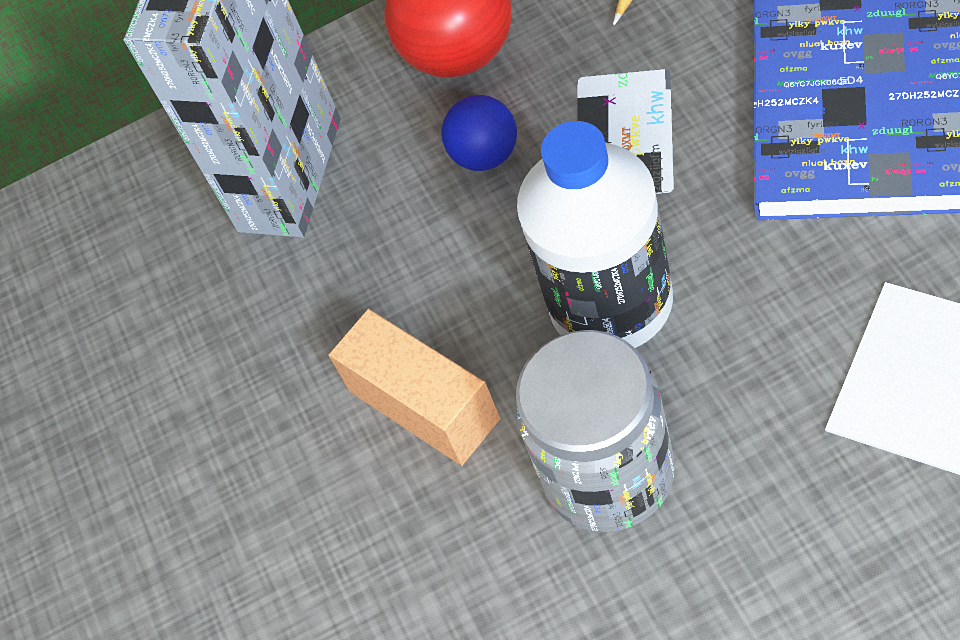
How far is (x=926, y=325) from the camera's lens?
2.661 ft

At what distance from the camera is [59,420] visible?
88.9 centimetres

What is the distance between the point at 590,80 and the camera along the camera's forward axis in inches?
36.75

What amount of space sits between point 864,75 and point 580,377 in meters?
0.27

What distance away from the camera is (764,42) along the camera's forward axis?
901 millimetres

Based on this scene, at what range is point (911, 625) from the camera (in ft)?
2.43

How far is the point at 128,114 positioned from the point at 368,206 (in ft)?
1.95

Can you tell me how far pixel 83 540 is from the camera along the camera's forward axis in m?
0.85

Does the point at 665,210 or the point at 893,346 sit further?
the point at 665,210

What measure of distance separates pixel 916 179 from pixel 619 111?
176mm

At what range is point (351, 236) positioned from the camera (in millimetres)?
912

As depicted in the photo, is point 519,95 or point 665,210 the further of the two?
point 519,95

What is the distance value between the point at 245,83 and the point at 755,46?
290mm

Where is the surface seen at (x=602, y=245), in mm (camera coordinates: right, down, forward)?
(58, -35, 757)

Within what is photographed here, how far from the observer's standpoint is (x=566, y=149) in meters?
0.74

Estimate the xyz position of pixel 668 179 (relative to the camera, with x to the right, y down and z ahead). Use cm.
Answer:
(10.5, -7.8, 88.8)

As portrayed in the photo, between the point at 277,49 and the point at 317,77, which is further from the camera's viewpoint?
the point at 317,77
